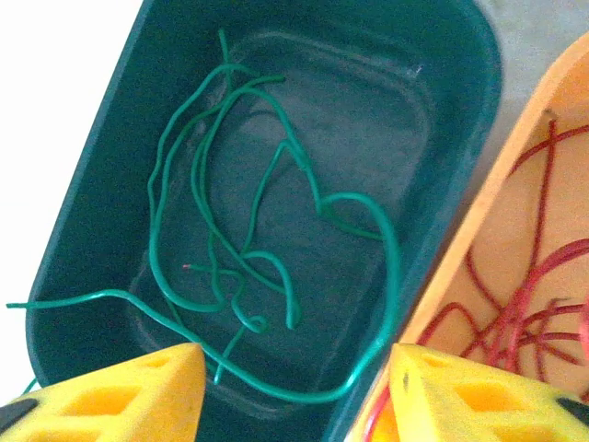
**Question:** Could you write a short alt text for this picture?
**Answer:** A view past two gripper fingers of green wires in a teal bin, beside an orange container of red wires.

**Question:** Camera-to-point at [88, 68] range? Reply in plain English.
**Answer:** 253 mm from the camera.

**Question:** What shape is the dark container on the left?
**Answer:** It is roughly rectangular with rounded corners.

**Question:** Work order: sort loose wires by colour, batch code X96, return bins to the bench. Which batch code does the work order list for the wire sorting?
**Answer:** Batch code X96

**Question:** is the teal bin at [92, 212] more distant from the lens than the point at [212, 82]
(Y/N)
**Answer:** N.

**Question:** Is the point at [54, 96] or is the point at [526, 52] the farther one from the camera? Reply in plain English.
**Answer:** The point at [54, 96] lies farther out.

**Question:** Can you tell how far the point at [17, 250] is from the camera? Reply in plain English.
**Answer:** Its depth is about 264 mm.

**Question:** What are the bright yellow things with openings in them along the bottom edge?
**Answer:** They look like the two fingers of the gripper that the camera is mounted on.

